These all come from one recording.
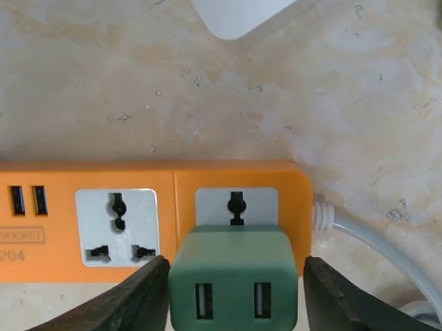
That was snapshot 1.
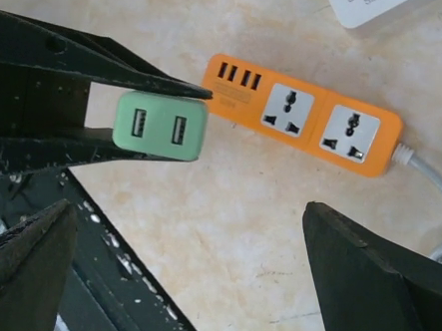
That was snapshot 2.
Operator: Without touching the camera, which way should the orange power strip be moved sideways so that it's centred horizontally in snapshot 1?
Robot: right
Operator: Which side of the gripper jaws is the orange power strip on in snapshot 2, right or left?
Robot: right
